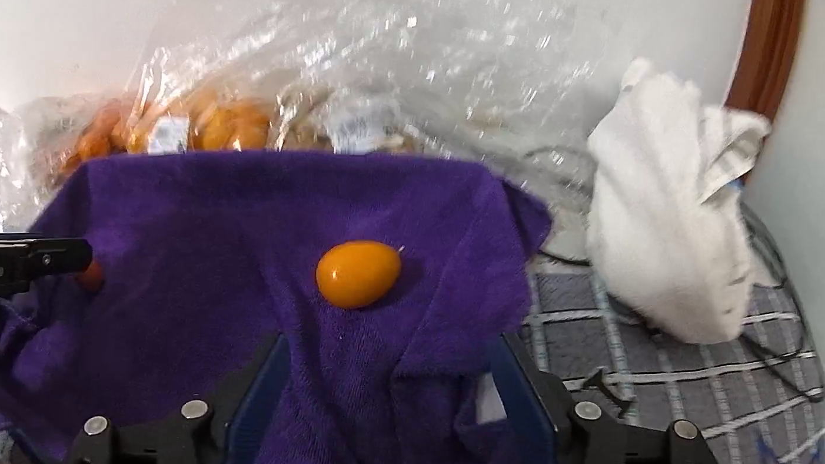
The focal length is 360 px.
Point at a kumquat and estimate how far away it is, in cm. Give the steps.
Position in the image: (359, 274)
Endpoints: (315, 275), (400, 275)
Span in the image = 400 - 315 = 85 px
True span ≈ 4.1 cm
Distance from the camera = focal length × true span / span in the image = 360 × 4.1 / 85 = 17.4 cm
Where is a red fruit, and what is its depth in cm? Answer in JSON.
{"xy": [91, 277], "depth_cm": 17.0}
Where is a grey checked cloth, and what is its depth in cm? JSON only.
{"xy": [678, 374], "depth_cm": 14.9}
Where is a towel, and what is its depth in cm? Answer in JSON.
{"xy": [217, 295], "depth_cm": 18.2}
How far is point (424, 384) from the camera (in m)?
0.149
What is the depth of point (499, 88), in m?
0.271
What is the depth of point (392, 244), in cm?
20.7
